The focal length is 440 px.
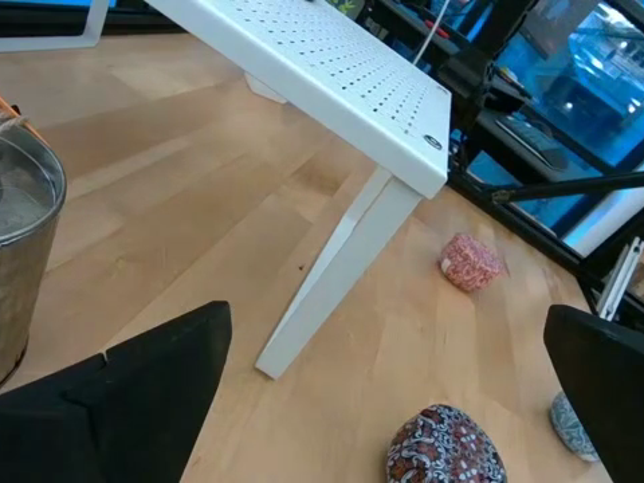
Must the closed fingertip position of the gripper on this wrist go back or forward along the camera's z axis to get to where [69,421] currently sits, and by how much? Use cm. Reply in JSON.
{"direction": "back", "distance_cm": 5.2}

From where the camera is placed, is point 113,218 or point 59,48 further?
point 59,48

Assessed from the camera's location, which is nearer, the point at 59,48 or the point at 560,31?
the point at 59,48

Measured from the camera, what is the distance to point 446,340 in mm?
381

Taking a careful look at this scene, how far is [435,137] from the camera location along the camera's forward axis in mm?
209

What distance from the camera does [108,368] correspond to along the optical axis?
7.1cm

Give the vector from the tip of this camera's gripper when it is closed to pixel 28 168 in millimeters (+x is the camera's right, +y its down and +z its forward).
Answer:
(-117, -45, 46)

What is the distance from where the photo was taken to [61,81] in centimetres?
36.3

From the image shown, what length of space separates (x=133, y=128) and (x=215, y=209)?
0.10 metres

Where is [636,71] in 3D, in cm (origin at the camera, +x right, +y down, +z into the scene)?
(245.0, -132.4, 323.1)

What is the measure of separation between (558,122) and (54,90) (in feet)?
12.98

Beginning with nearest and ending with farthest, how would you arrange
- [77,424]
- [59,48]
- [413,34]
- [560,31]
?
1. [77,424]
2. [59,48]
3. [413,34]
4. [560,31]

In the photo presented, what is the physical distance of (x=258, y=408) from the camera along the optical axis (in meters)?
0.24

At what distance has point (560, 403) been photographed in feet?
1.22

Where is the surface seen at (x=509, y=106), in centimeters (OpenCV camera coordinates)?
(60.1, -43.3, 136.2)

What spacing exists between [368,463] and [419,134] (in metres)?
0.18

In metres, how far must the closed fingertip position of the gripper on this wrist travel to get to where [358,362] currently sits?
0.21

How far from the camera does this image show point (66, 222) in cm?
26.2

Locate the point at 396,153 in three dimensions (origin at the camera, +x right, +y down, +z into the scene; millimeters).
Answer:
(29, -35, 170)

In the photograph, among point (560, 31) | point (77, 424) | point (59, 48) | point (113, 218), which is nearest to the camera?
point (77, 424)

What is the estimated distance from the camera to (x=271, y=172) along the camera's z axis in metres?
0.44

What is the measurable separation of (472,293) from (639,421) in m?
0.42

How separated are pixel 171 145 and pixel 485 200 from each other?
545mm

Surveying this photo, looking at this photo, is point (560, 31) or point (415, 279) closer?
point (415, 279)

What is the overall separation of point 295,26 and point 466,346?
30.3 centimetres

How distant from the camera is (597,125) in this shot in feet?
11.26

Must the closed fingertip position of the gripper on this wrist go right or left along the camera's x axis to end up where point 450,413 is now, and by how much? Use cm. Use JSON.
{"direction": "right", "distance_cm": 5.8}
